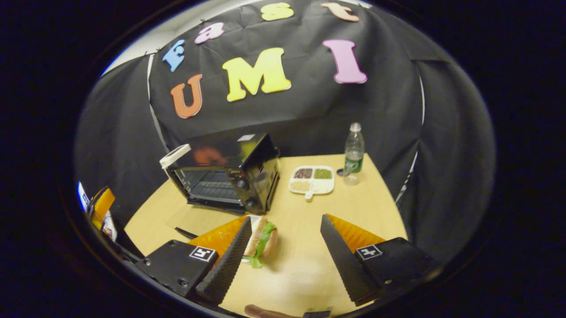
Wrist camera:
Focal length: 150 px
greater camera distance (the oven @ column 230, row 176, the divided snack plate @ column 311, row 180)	the divided snack plate
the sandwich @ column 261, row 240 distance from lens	8.6 in
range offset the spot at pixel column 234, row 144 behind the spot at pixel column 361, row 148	2.4 in
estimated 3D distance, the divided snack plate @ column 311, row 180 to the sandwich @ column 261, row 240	12.5 in
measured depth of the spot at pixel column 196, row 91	25.5 in
